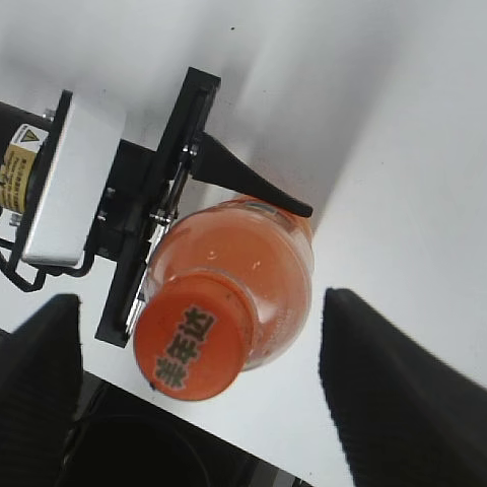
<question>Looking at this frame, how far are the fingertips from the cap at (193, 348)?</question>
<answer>~5 mm</answer>
